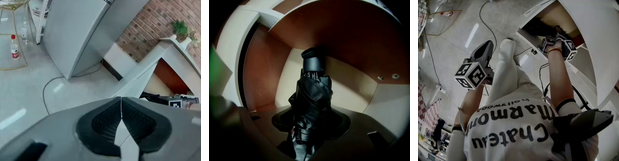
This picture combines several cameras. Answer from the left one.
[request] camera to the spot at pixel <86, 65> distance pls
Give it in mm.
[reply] From the lens, the spot at pixel <86, 65> is about 757 mm away.
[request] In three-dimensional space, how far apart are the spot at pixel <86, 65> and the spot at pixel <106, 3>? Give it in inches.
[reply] The vector from the spot at pixel <86, 65> to the spot at pixel <106, 3> has a length of 22.4 in.
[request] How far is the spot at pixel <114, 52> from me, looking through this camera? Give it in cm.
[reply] From where the picture was taken, the spot at pixel <114, 52> is about 91.5 cm away.
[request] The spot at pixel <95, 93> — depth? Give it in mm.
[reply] From where the picture was taken, the spot at pixel <95, 93> is about 804 mm away.
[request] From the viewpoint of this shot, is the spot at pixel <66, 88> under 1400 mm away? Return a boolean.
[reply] True
